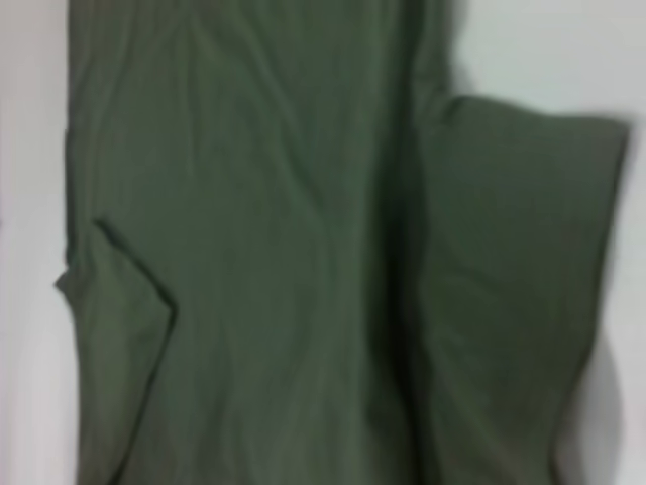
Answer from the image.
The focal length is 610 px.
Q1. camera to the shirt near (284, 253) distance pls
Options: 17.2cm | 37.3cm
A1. 37.3cm

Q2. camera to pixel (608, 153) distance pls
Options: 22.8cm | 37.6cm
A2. 22.8cm

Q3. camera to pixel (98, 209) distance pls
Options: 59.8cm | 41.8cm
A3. 59.8cm

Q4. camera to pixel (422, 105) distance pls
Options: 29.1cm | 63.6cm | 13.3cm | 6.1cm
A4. 29.1cm

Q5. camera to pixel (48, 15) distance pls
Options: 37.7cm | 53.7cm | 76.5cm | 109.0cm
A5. 76.5cm

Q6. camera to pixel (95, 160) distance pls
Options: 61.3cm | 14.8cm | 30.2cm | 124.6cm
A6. 61.3cm

